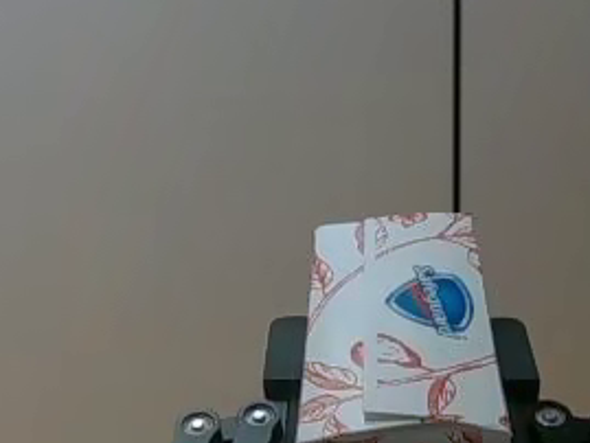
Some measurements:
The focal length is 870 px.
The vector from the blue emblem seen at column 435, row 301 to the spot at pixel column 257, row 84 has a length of 0.269 m.
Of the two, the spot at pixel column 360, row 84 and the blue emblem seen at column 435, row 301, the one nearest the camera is the blue emblem seen at column 435, row 301.
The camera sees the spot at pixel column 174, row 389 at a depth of 0.449 m.
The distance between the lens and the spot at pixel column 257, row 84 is 0.412 m.
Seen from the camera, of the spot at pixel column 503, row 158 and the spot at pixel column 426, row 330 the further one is the spot at pixel column 503, row 158.
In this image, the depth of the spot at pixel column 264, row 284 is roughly 0.434 m.
